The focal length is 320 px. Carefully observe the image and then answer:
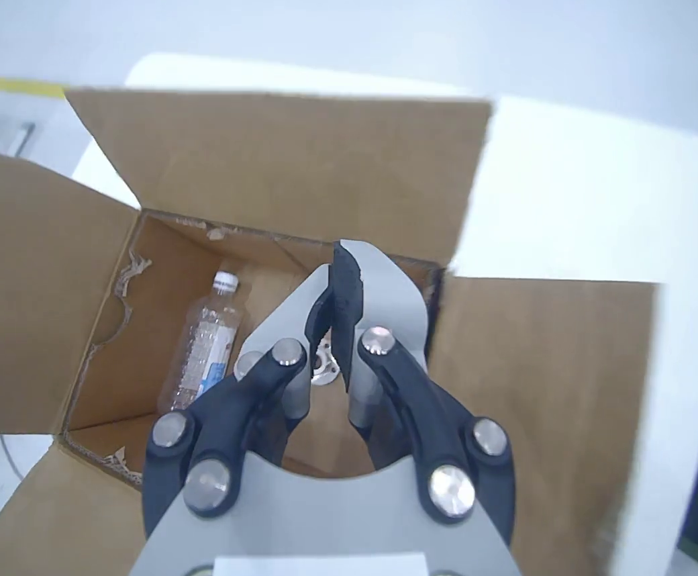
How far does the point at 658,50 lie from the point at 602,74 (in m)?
0.264

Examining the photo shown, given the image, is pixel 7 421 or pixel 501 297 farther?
pixel 7 421

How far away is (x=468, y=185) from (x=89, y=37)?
2447mm

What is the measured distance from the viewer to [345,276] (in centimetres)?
11.3

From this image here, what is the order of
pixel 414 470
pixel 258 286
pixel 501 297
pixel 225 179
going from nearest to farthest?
pixel 414 470, pixel 501 297, pixel 225 179, pixel 258 286

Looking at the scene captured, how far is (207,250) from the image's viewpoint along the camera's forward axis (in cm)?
41.1

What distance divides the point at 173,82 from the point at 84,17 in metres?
2.017

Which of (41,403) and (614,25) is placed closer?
(41,403)

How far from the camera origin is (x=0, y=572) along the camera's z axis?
215 mm

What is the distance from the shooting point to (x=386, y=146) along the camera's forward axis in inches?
7.14

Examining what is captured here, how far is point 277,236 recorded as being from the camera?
28.1 centimetres

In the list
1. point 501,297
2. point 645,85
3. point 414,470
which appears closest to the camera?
point 414,470

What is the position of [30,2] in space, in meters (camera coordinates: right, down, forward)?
(-2.186, -1.960, 1.765)

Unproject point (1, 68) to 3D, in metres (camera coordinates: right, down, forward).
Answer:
(-2.165, -1.360, 1.643)

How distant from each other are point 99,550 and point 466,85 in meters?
1.441

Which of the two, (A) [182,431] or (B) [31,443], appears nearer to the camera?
(A) [182,431]

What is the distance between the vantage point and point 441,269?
248 millimetres

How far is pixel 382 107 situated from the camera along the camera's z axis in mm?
164

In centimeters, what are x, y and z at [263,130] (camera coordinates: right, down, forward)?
(-5.7, -10.1, 19.8)

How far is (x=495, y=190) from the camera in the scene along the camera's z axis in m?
0.416

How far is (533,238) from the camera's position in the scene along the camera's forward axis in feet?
1.305

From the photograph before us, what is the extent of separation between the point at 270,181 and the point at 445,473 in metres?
0.218

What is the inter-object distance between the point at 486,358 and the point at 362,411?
0.140 m
